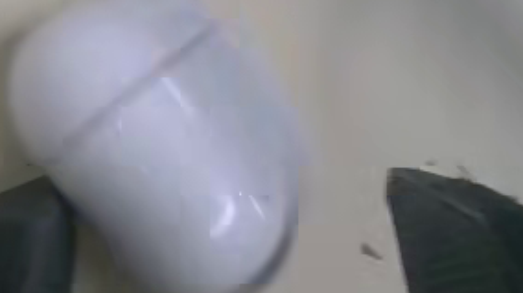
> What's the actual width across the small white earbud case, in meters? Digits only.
0.044
